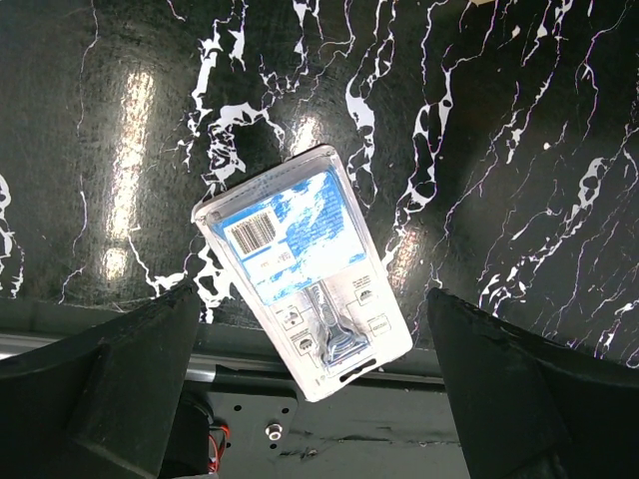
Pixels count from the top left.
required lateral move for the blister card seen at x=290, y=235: left
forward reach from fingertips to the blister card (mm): 89
